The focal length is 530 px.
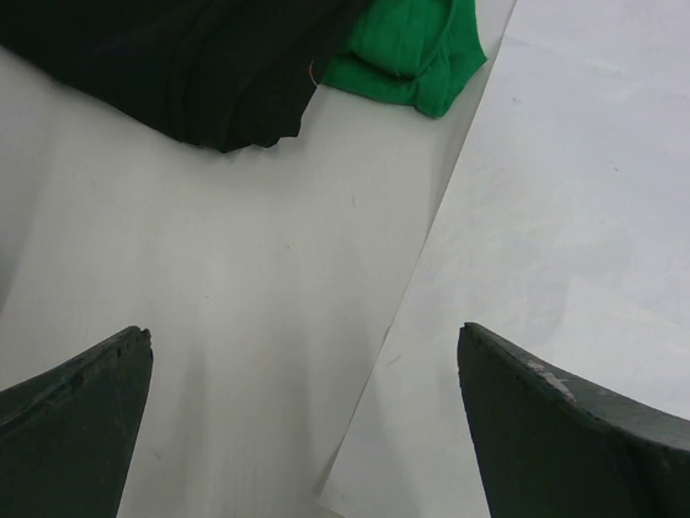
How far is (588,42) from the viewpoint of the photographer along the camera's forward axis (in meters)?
0.300

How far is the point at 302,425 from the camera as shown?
187 mm

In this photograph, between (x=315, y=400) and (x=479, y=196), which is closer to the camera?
(x=315, y=400)

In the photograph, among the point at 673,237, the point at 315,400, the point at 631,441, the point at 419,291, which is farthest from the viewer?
the point at 673,237

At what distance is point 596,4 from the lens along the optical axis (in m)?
0.317

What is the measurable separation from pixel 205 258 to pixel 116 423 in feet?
0.346

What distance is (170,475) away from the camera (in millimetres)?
174

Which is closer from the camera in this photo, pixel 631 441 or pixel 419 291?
pixel 631 441

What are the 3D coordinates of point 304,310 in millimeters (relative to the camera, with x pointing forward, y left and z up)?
(208, 16, -21)

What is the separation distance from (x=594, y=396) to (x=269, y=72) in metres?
0.176

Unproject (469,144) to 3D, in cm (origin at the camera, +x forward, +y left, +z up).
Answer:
(25.2, -5.8, 5.3)

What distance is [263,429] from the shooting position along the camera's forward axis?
0.185 m

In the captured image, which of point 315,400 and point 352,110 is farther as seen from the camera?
point 352,110

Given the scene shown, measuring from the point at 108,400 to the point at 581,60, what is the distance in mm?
289

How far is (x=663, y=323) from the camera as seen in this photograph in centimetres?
21.9

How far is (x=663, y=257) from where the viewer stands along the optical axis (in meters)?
0.234

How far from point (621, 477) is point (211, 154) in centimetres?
20.9

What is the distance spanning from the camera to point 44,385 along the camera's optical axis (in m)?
0.094

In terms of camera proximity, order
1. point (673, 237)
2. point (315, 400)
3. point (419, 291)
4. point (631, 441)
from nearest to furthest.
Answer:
1. point (631, 441)
2. point (315, 400)
3. point (419, 291)
4. point (673, 237)

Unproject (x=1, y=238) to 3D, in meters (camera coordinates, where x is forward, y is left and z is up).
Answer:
(0.208, 0.142, 0.008)

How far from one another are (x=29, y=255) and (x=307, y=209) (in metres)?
0.116

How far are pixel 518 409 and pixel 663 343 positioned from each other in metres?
0.141

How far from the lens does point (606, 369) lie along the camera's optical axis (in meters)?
0.207
